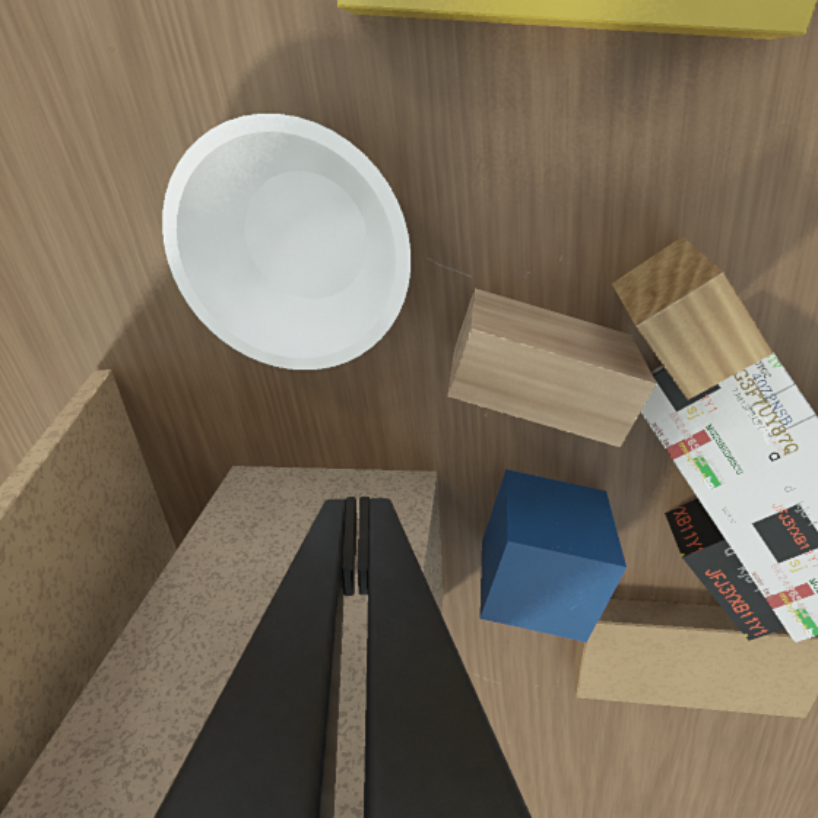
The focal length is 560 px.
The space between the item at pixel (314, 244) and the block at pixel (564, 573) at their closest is 0.081 m.
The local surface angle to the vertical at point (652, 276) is 0°.
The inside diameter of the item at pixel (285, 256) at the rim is 0.070 m.
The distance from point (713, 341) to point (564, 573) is 0.095 m.
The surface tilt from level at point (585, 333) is 90°.
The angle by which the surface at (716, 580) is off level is 0°.
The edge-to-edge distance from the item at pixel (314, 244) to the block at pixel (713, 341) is 0.066 m.
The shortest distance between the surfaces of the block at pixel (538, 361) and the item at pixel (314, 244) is 0.022 m.
